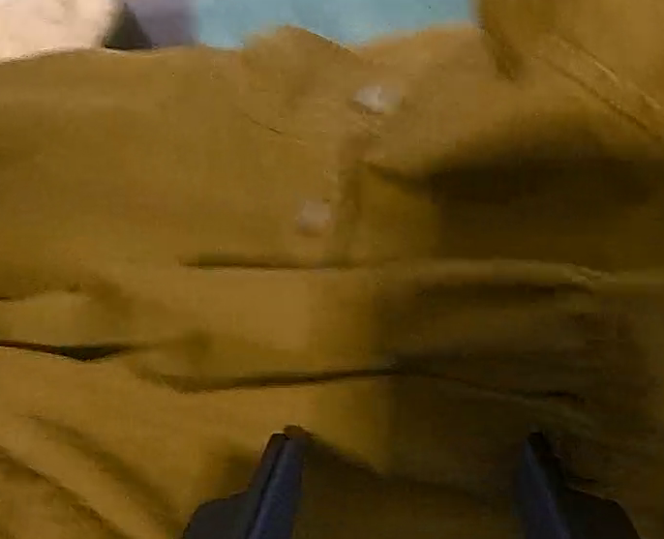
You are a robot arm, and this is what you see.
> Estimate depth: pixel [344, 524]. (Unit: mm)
approximately 116 millimetres
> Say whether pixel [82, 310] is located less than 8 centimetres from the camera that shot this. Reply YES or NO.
NO
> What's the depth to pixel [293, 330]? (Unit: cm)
approximately 13.1 centimetres
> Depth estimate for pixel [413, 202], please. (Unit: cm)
approximately 13.6 centimetres
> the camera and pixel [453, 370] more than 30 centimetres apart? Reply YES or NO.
NO
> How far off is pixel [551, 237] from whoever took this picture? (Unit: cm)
approximately 12.0 centimetres
